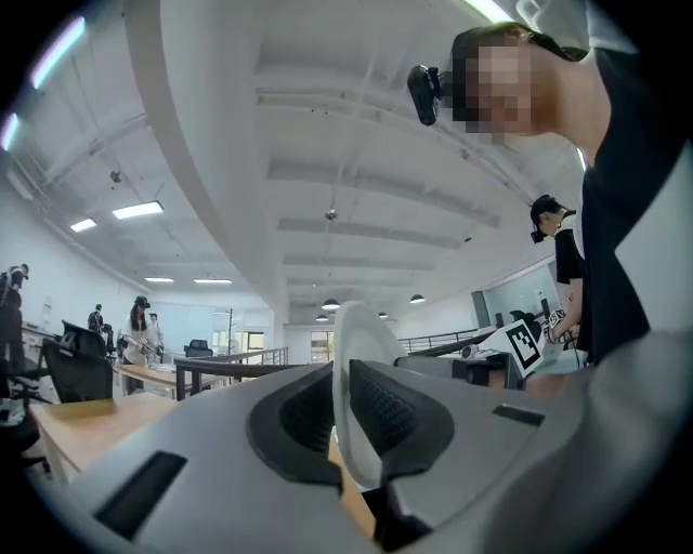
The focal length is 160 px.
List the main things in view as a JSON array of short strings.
["gripper jaws", "white rounded object", "people wearing headsets", "office chair", "wooden table", "railing", "ceiling lights", "black and white square marker"]
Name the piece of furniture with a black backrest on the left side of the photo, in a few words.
An office chair.
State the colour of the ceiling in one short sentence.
The ceiling is white.
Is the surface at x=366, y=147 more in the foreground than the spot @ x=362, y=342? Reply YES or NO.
NO
